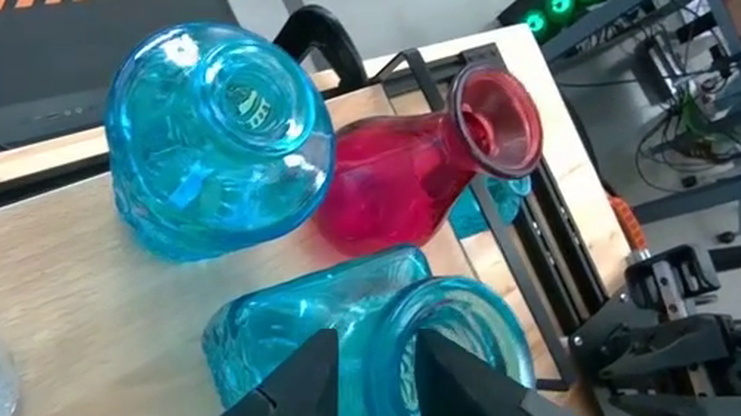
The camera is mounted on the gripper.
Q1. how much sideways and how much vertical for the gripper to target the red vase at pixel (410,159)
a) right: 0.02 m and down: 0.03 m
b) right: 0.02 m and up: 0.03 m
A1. b) right: 0.02 m and up: 0.03 m

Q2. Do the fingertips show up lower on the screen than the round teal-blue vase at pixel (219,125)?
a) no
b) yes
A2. b) yes

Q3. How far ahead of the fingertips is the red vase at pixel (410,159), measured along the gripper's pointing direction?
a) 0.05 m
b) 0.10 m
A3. b) 0.10 m

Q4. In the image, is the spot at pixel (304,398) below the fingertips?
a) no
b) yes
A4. b) yes

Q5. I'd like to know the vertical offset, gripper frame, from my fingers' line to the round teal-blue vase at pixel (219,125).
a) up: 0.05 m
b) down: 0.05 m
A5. a) up: 0.05 m

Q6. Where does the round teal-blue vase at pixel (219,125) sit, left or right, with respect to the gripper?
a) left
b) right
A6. a) left

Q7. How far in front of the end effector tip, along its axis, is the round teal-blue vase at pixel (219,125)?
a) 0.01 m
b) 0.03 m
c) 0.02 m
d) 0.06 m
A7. b) 0.03 m

